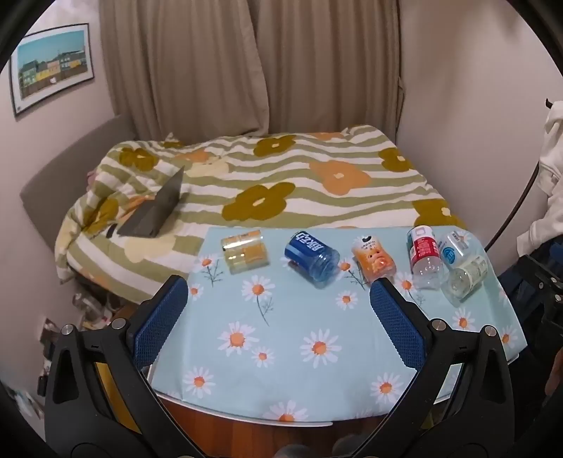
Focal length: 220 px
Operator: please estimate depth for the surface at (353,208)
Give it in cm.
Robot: It's roughly 78.9 cm from the lens.
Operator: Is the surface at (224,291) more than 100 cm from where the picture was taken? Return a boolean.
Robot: false
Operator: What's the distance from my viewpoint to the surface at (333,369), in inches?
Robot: Around 10.3 in.
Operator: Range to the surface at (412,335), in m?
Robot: Approximately 0.064 m.
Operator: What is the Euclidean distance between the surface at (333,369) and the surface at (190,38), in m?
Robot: It's about 1.750 m.
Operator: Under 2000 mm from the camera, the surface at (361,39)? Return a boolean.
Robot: true
